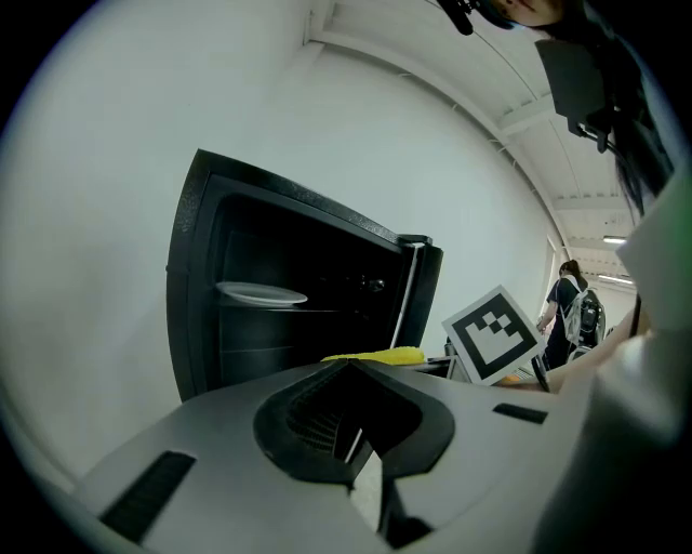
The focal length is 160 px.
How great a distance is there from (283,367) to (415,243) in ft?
1.842

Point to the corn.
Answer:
[377, 356]

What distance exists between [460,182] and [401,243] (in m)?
1.203

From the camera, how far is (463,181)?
997 millimetres

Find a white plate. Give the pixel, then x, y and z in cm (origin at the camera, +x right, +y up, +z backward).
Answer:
(262, 293), at (-15.1, -2.9, -27.2)

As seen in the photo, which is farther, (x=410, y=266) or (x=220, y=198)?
(x=410, y=266)

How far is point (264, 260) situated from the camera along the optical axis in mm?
415

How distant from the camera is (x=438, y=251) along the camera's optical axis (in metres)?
0.298

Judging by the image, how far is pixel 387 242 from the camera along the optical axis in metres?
0.278

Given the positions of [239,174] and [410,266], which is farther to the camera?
[410,266]

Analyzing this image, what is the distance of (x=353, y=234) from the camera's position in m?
0.226

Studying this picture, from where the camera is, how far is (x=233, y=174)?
118 millimetres

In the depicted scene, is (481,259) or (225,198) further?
(481,259)

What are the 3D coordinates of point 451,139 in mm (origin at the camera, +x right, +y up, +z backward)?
(846, 1122, -943)

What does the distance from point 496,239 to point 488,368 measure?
176.3 centimetres

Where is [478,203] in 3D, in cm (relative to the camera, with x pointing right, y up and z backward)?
(110.0, 61.6, -107.6)

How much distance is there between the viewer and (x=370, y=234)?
246 millimetres

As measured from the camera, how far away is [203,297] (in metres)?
0.124

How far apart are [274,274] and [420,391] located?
44.5 cm
